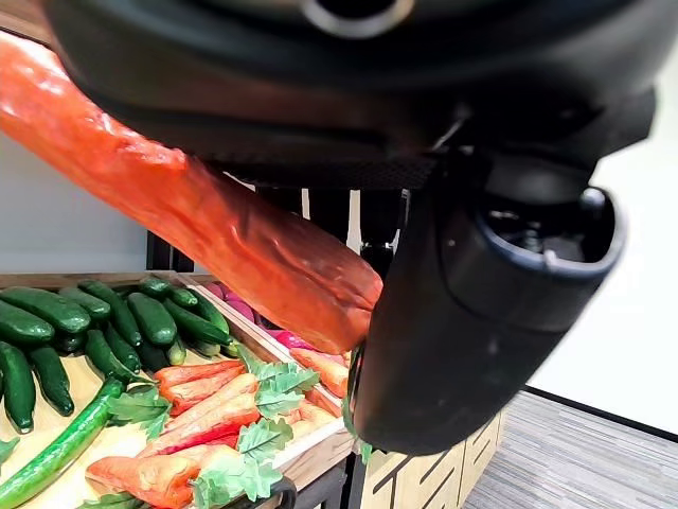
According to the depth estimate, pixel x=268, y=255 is 0.080m from the camera.
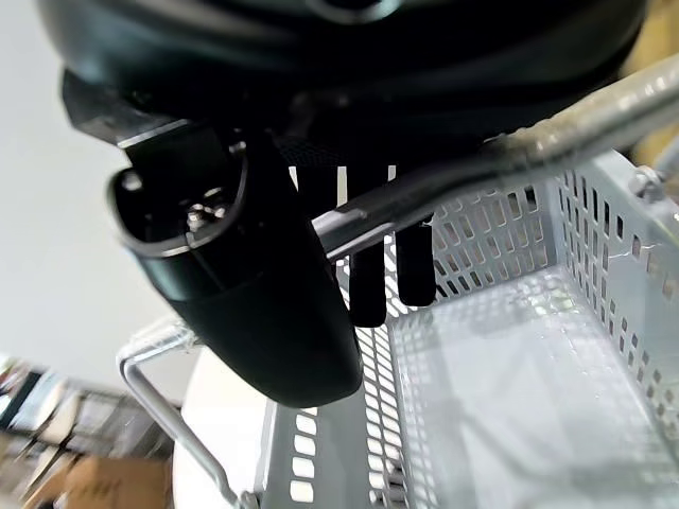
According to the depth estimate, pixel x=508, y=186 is 0.101m from the camera.
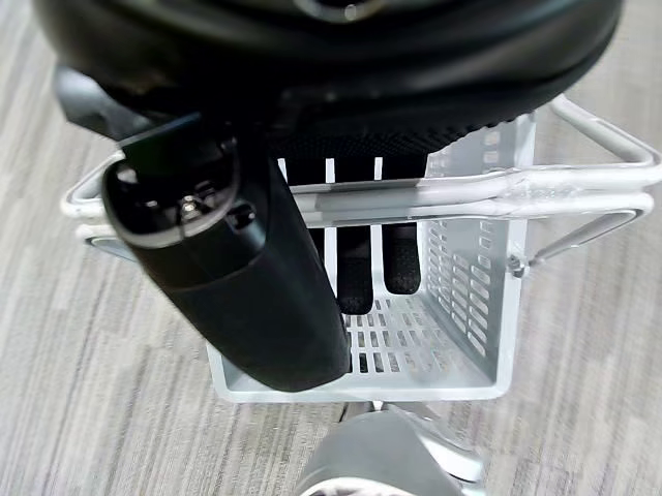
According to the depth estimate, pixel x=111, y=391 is 0.668m from the camera.
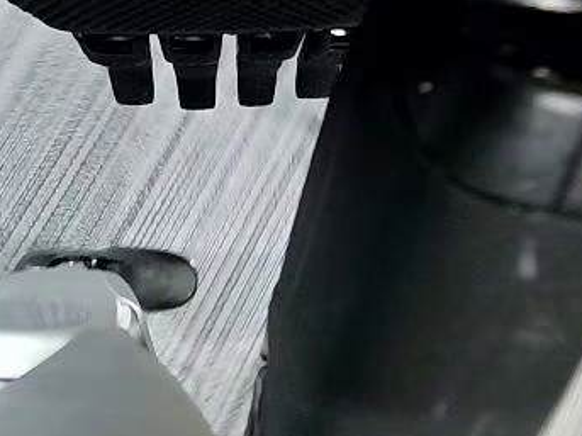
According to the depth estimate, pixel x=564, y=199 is 0.047m from the camera.
